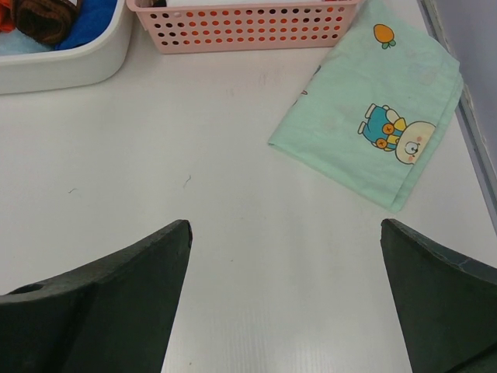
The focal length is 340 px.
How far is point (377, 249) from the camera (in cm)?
38.5
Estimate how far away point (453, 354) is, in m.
0.085
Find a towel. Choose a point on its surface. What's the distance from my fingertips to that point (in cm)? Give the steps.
Where the fingertips would meet: pixel (284, 225), depth ≈ 15.0 cm
Towel: pixel (361, 128), depth ≈ 43.3 cm
Ahead = object depth - fingertip depth = 43.3 - 15.0 = 28.3 cm
Right of the fingertips ≈ 9.6 cm
Down from the fingertips ≈ -9.3 cm
Total distance = √(ahead² + right² + down²) = √(28.3² + 9.6² + (-9.3)²) = 31.3 cm
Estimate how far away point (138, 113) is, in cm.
43.9
